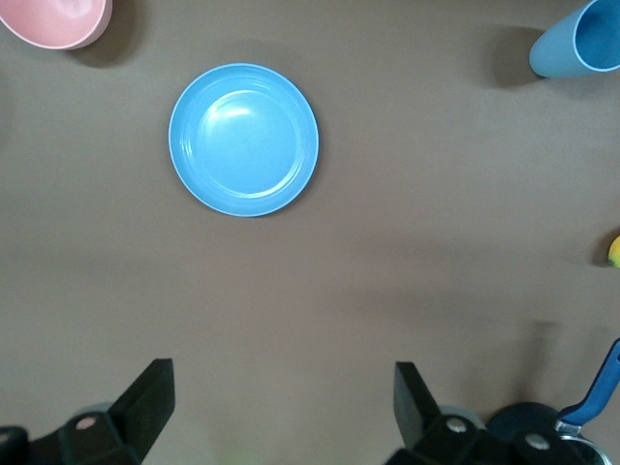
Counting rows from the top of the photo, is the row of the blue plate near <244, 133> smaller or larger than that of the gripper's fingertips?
smaller
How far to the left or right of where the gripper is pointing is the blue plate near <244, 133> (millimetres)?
left by 78 millimetres
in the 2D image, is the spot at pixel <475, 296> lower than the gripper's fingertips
no
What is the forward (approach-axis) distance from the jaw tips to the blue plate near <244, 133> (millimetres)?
368 millimetres
